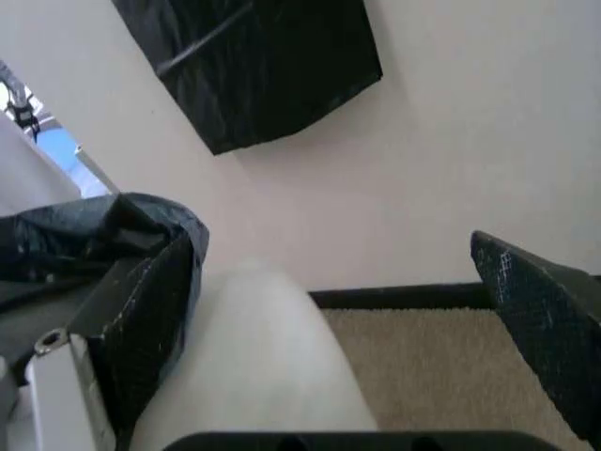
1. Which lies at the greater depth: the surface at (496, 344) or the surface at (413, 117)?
surface at (496, 344)
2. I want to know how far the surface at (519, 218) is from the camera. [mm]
427
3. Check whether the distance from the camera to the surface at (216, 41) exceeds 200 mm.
Yep.
